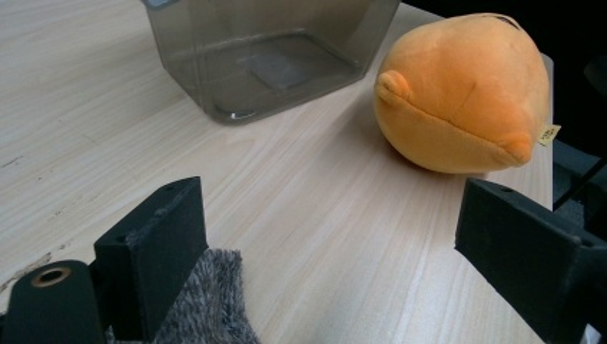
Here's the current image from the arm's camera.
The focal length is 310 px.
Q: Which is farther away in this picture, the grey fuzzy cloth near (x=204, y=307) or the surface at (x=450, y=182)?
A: The surface at (x=450, y=182)
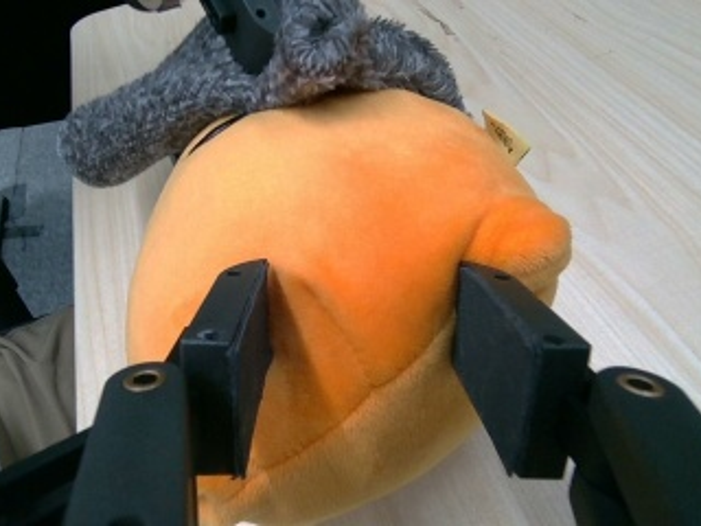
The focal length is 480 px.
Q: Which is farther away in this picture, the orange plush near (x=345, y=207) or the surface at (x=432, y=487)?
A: The surface at (x=432, y=487)
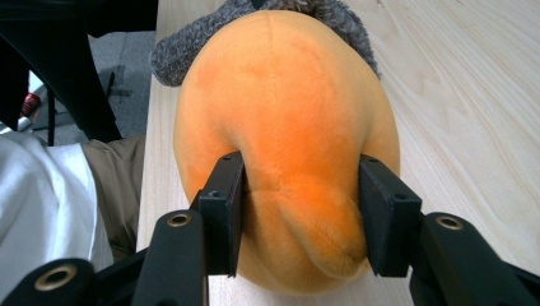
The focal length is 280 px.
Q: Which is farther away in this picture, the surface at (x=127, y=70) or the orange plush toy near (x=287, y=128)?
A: The surface at (x=127, y=70)
